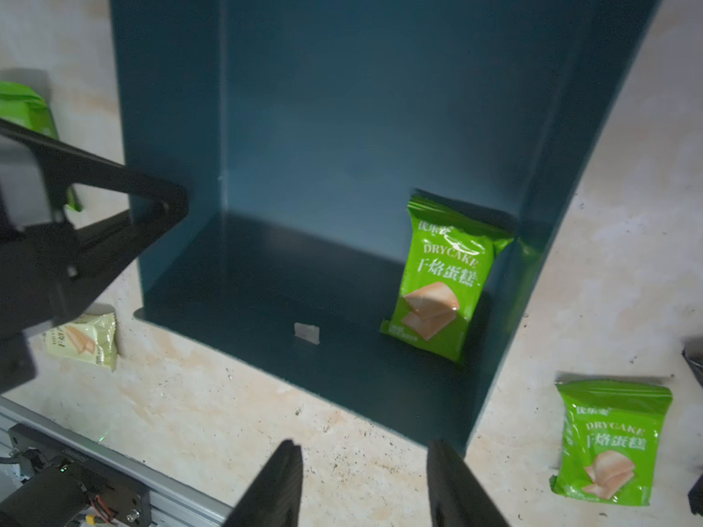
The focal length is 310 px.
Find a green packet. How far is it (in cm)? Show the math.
Position in the image: (616, 412)
Endpoints: (602, 502), (616, 381)
Apparent size = sqrt((616 - 602)^2 + (502 - 381)^2) = 122 px
Physical size: about 7.2 cm
Depth = focal length * physical size / apparent size = 310 * 7.2 / 122 = 18.3 cm
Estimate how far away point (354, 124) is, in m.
0.165
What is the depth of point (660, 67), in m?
0.129
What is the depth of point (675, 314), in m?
0.157
